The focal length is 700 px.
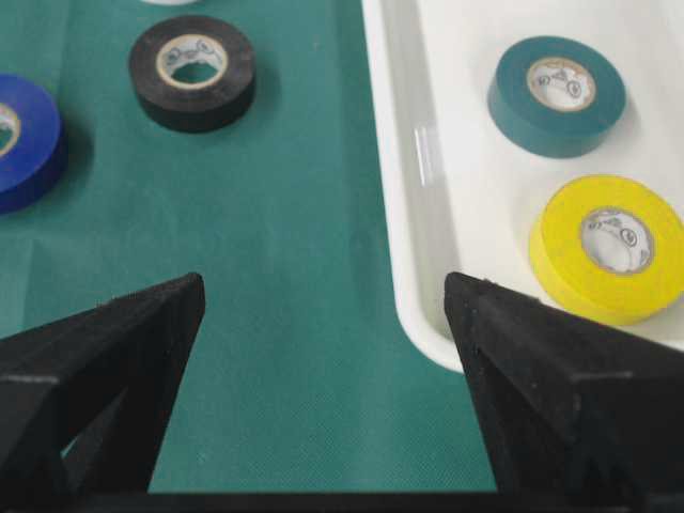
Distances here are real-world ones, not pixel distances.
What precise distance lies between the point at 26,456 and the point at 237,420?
8.66 inches

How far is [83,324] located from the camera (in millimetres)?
114

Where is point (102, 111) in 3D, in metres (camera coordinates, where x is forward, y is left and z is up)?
(0.363, 0.123, 0.081)

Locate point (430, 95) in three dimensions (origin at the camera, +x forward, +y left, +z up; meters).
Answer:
(0.384, -0.051, 0.095)

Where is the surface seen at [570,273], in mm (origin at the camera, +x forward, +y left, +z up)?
(321, -107, -3)

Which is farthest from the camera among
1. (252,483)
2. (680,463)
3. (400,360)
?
(400,360)

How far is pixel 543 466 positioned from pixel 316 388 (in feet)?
0.65

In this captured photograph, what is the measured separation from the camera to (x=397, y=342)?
1.048ft

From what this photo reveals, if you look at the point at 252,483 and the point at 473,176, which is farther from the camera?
the point at 473,176

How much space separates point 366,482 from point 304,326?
0.07 metres

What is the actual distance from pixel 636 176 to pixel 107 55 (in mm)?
294

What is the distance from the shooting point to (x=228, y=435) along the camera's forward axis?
0.29 meters

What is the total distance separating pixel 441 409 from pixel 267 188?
138mm

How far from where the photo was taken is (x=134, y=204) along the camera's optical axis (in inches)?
13.39

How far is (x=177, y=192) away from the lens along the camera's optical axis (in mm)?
345

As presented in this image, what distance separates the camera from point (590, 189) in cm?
34.3

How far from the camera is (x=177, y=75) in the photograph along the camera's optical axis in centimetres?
37.7

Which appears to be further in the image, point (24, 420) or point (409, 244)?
point (409, 244)

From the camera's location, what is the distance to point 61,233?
0.33 m

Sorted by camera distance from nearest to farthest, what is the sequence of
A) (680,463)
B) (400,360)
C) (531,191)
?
(680,463), (400,360), (531,191)

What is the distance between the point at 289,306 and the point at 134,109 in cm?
13.9

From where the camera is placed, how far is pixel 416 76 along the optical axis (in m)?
0.39

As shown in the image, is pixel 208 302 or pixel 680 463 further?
pixel 208 302
